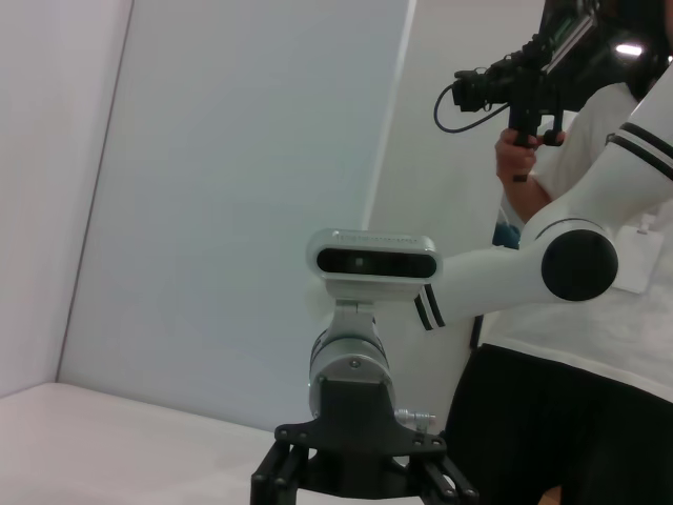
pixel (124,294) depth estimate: 0.87 m
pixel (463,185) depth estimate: 1.91 m
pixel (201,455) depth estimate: 0.74 m
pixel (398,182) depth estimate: 1.91 m
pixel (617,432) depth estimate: 0.91 m
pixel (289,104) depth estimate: 0.87 m
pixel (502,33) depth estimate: 1.85 m
